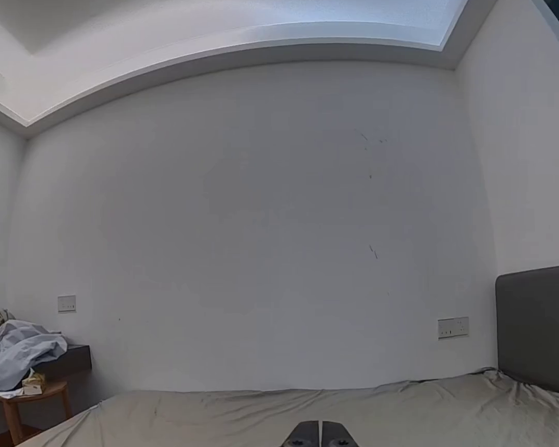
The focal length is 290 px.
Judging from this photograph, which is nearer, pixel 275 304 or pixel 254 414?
pixel 254 414

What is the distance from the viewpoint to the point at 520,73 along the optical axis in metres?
0.956

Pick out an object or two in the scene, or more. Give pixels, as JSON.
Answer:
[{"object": "wooden stool", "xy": [14, 420]}]

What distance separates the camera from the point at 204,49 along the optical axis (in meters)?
1.671

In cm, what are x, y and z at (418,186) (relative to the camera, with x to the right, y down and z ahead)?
(69.5, -21.2, 139.9)

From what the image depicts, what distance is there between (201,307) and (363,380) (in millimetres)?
855

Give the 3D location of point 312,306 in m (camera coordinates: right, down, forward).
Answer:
(0.148, 0.377, 1.308)

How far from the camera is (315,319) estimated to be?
128.9 cm

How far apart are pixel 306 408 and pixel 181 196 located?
119.8cm

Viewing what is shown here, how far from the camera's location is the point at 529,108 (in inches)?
37.02

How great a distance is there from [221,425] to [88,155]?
5.938 ft

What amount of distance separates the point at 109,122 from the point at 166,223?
0.938m

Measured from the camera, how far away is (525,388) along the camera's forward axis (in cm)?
76.7

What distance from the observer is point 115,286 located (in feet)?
4.799

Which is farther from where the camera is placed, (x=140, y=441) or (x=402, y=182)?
(x=402, y=182)

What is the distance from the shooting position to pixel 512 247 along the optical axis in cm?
112.0

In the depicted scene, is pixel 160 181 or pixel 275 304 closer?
pixel 275 304

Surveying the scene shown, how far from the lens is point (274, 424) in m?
0.847
